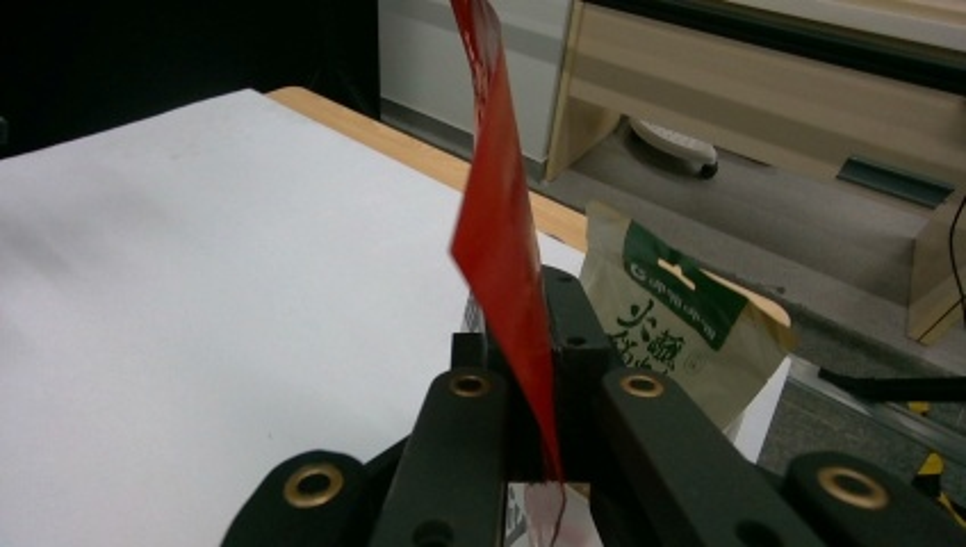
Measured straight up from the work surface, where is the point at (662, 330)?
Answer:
10.9 cm
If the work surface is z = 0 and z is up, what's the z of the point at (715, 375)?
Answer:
10.7 cm
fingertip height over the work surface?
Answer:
23.9 cm
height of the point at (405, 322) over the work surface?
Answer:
0.0 cm
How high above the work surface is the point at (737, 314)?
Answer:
15.6 cm
